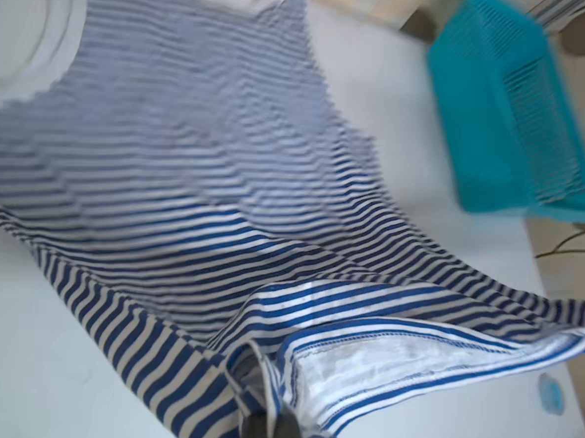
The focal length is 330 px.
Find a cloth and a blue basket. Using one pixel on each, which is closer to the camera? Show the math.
Cloth: at (181, 179), depth ≈ 31.2 cm
Blue basket: at (515, 142), depth ≈ 44.7 cm
Depths: 31.2 < 44.7
Closer: cloth
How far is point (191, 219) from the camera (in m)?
0.307
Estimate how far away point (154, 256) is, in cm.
28.3
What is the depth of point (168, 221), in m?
0.296
